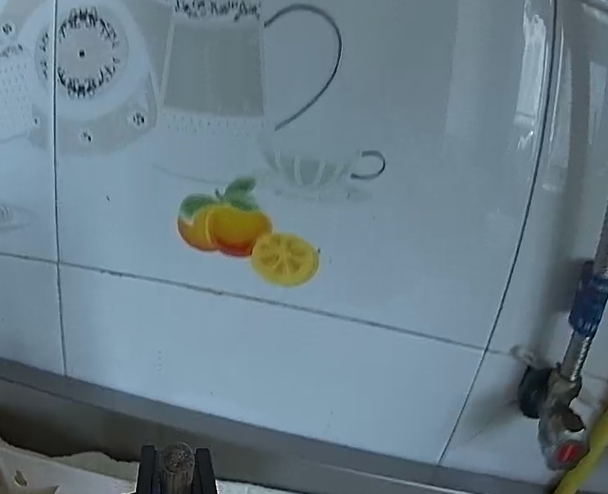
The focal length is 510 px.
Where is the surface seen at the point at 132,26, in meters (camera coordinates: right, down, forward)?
(-0.104, -0.153, 0.304)

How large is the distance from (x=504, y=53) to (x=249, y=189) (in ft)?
0.635

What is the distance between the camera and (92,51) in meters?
0.311

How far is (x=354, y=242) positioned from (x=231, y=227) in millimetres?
83

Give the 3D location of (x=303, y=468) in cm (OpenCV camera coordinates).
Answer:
(0.5, 17.1, 37.0)

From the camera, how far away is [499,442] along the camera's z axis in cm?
36.7

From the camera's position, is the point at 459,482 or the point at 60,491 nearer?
the point at 60,491

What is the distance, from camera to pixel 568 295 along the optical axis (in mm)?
326

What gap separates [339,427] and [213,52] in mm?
288

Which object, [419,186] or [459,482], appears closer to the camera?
[419,186]

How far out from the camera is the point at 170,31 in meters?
0.303

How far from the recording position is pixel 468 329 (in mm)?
344

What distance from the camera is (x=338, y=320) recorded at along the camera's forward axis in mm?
353

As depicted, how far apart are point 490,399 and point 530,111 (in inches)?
8.14

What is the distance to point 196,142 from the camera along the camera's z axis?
1.070 ft

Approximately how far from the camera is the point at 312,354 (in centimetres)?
36.3

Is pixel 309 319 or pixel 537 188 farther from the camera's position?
pixel 309 319

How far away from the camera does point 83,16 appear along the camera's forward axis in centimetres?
30.3

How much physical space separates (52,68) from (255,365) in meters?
0.269

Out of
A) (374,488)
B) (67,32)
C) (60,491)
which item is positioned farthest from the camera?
(374,488)

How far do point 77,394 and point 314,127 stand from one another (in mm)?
289

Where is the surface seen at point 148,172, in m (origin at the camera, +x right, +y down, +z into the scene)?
(-0.104, -0.053, 0.335)

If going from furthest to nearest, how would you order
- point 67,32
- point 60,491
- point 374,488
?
point 374,488
point 67,32
point 60,491
